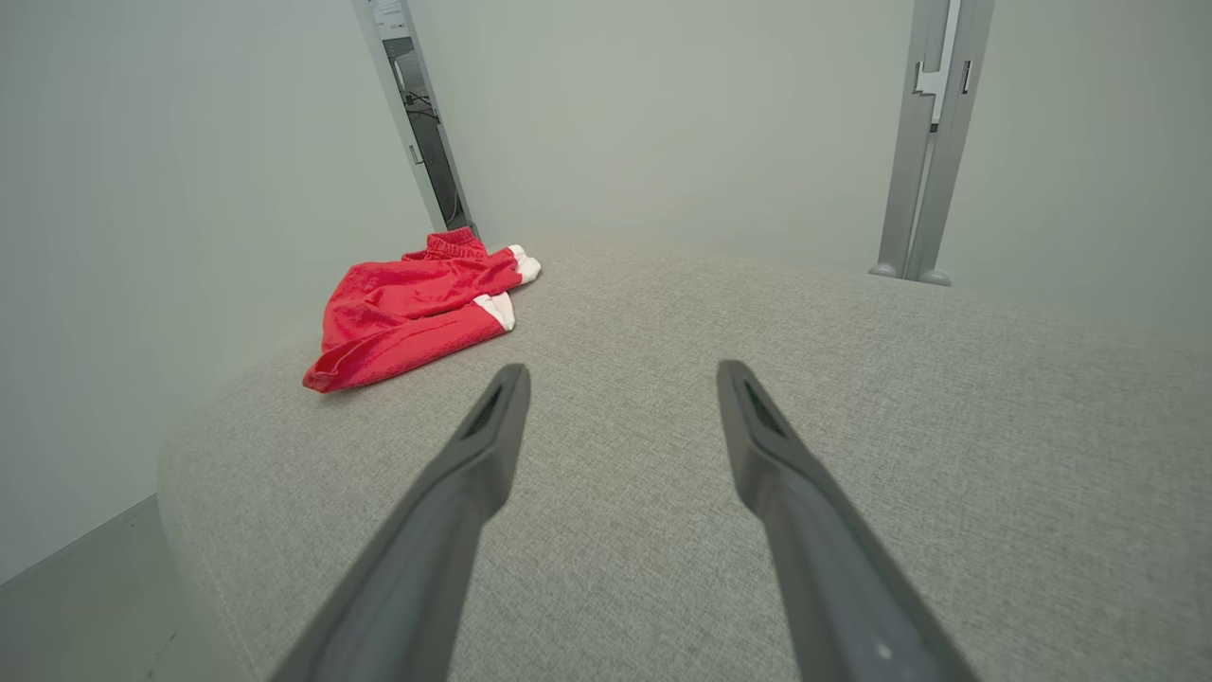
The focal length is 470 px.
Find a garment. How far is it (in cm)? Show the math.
Location: (418, 306)
Opposite edges: (322, 341), (532, 258)
Span in the image = sqrt((532 - 322)^2 + (341 - 258)^2) = 226 px
Physical span ≈ 21.6 cm
Distance from the camera = focal length * physical span / span in the image = 470 * 21.6 / 226 = 44.9 cm
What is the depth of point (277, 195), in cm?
78.4
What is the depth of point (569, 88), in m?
0.877
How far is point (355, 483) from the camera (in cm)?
29.3
